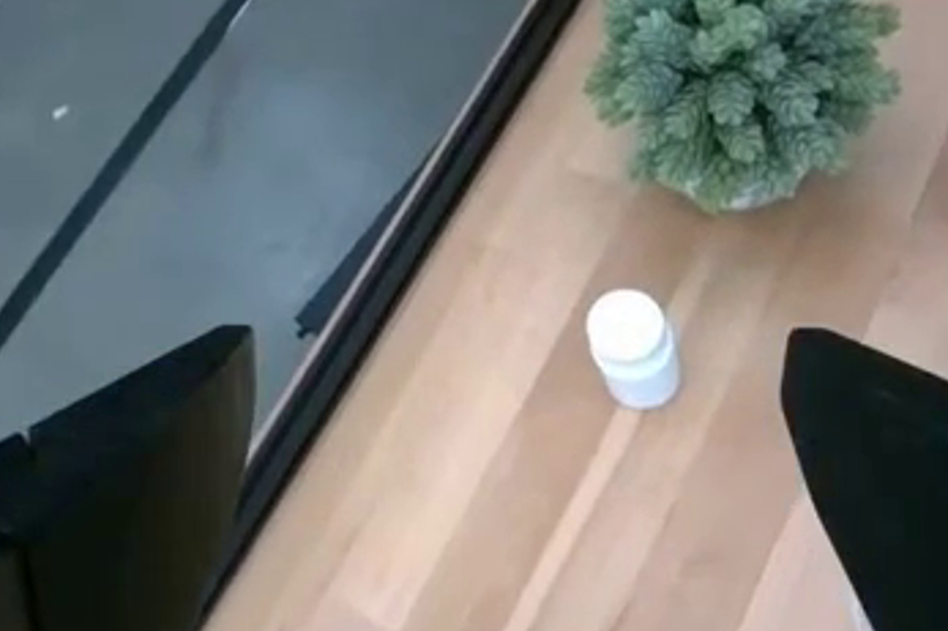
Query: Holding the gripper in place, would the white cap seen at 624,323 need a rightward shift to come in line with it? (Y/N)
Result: N
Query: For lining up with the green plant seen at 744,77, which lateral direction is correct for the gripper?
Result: right
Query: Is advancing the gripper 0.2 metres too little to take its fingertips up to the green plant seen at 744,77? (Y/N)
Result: Y
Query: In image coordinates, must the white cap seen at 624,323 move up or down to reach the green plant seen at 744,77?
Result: up
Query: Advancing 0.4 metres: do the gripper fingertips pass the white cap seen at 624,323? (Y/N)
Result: Y
